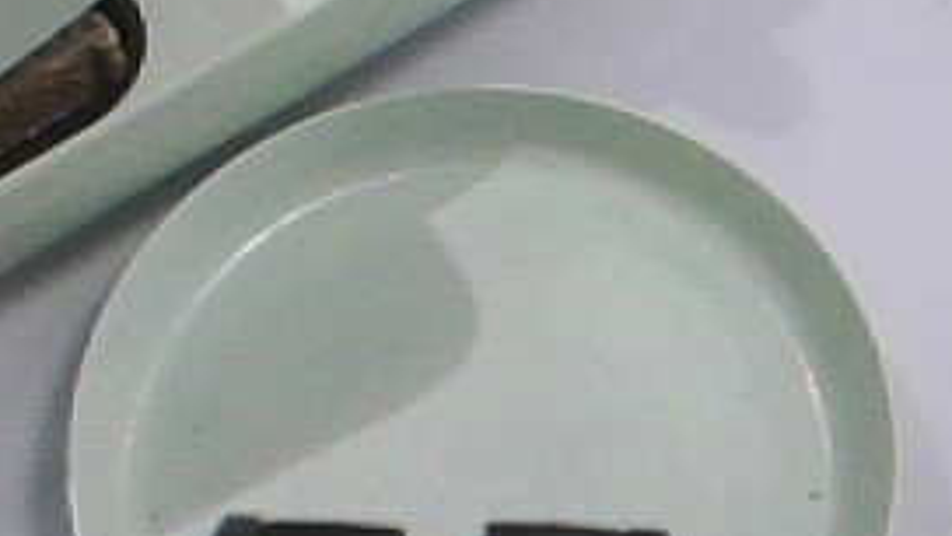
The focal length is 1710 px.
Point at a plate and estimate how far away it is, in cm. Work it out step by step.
Position in the image: (439, 317)
Endpoints: (92, 330), (893, 441)
Size in pixels = sqrt((893 - 92)**2 + (441 - 330)**2) = 809 px
Real size ~ 18.3 cm
Depth = focal length * real size / size in pixels = 1710 * 18.3 / 809 = 38.7 cm
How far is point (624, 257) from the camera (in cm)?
42.0
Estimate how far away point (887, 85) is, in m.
0.454
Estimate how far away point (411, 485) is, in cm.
38.8
